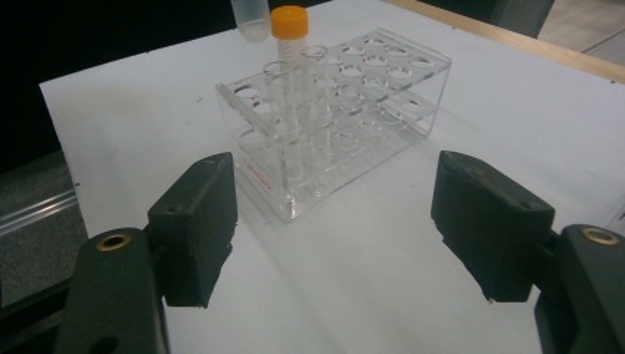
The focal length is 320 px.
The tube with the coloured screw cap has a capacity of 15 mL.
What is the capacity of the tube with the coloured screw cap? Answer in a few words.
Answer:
15 mL
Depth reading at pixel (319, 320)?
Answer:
roughly 17.8 cm
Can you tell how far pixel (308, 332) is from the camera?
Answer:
roughly 17.4 cm
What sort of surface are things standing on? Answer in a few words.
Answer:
A white tabletop
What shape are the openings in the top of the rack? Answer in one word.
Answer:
Round
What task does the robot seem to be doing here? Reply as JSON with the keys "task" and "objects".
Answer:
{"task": "handling tubes at a rack", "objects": ["tubes", "rack"]}
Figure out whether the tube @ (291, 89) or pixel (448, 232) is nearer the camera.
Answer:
pixel (448, 232)
